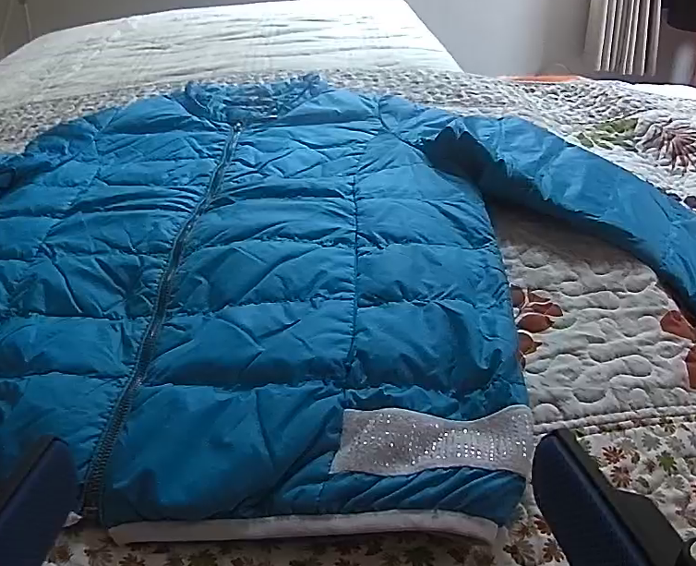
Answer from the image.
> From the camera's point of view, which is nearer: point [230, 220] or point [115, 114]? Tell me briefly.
Point [230, 220] is closer to the camera.
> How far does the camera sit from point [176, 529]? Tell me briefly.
23.9 cm.
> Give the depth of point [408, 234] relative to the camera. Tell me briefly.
Roughly 40.2 cm from the viewpoint.
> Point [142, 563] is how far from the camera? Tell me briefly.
23.2 cm or so.
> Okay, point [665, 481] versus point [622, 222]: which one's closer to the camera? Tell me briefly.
It's point [665, 481].
